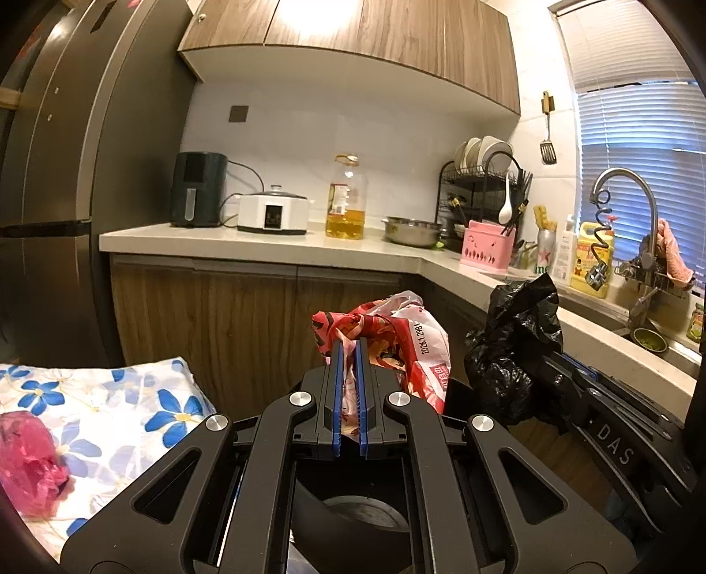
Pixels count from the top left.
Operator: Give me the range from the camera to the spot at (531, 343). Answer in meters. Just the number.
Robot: 0.123
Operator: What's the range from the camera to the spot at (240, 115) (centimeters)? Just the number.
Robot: 101.8
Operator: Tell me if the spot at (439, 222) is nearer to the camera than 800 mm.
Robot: no
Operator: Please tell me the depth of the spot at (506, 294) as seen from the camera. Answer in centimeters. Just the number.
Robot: 13.6
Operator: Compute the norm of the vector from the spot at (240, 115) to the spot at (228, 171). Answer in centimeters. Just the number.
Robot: 28.4
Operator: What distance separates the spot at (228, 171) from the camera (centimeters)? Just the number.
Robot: 106.3
